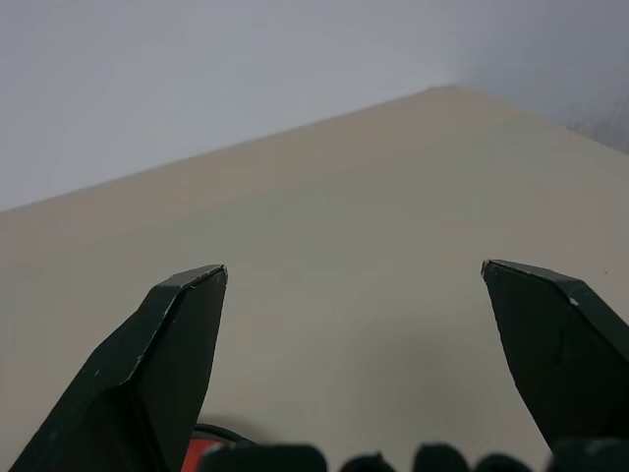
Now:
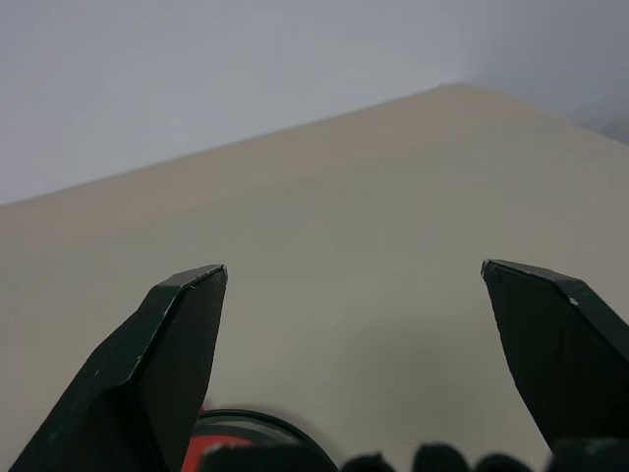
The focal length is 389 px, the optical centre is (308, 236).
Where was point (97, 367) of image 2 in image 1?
on the gripper
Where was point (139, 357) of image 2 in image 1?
on the gripper
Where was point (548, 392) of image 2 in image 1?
on the gripper
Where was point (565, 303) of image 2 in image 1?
on the gripper
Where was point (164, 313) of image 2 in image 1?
on the gripper
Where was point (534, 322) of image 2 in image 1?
on the gripper
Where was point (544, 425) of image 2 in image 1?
on the gripper
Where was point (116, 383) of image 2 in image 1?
on the gripper
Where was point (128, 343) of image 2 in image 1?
on the gripper
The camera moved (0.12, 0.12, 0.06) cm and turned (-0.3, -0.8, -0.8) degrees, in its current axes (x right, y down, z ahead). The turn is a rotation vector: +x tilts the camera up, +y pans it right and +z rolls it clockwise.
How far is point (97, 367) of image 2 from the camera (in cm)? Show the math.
In image 1: it moves with the camera, so can't triangulate
Depth ≈ 5.9 cm
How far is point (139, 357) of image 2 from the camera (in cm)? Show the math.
In image 1: it moves with the camera, so can't triangulate
Depth ≈ 6.0 cm
